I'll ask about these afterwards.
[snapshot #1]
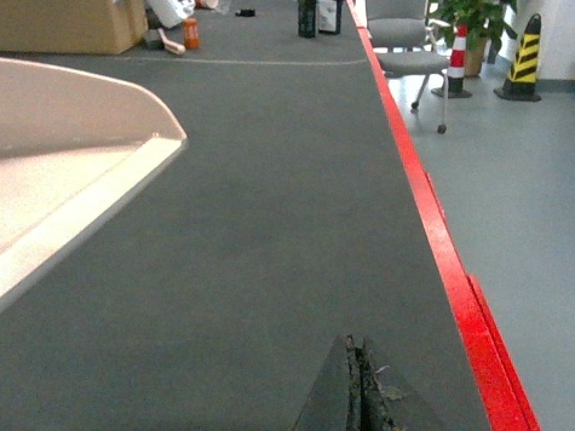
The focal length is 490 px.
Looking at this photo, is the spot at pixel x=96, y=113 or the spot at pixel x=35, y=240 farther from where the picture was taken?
The spot at pixel x=96, y=113
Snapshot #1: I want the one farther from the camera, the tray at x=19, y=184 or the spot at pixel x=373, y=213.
The spot at pixel x=373, y=213
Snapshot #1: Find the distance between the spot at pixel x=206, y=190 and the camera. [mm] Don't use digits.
Seven hundred twenty-one millimetres
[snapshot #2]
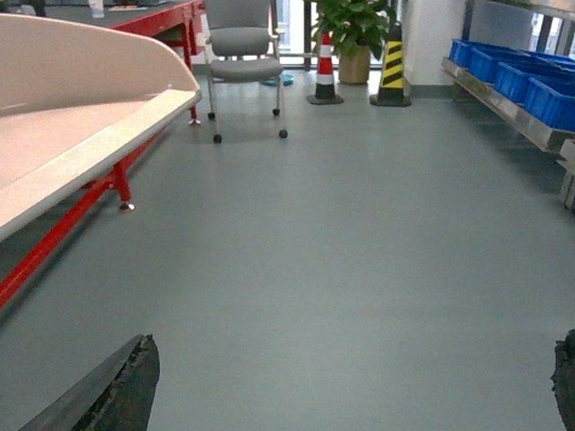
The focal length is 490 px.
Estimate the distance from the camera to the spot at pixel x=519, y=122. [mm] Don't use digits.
Two thousand six hundred thirty millimetres
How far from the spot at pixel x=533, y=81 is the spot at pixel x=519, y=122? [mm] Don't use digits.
Two hundred nineteen millimetres
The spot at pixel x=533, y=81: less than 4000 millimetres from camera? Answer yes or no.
Yes
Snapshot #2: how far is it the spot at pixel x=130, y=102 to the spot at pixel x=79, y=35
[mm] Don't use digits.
Forty-nine millimetres
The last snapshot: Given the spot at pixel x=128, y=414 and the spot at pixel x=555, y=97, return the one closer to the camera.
The spot at pixel x=128, y=414
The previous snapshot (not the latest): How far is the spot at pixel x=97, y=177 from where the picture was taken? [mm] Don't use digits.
Two hundred eighty-four millimetres
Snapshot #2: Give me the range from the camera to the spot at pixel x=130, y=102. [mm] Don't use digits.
Three hundred sixteen millimetres
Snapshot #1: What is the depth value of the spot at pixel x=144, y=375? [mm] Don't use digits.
Four hundred two millimetres
